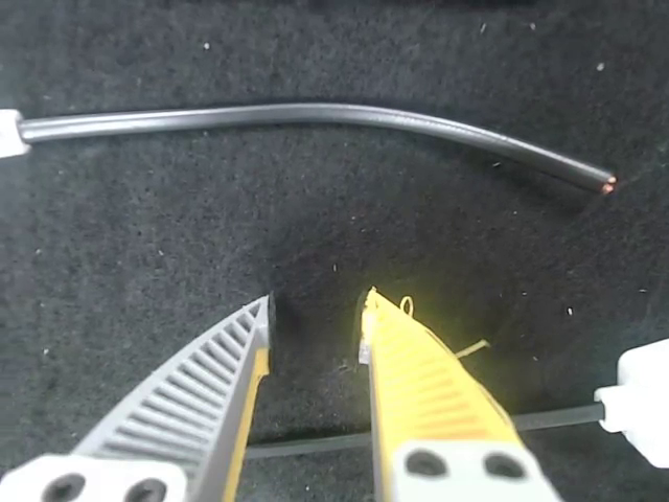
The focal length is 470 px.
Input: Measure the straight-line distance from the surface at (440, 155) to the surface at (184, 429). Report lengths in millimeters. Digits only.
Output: 82
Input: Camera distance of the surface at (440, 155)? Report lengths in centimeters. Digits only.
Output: 12
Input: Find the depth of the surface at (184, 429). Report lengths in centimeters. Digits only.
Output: 8
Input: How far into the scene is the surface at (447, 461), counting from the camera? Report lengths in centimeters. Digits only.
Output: 7
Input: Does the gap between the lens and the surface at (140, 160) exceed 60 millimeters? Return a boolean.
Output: true
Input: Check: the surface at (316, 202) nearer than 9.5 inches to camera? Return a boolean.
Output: true
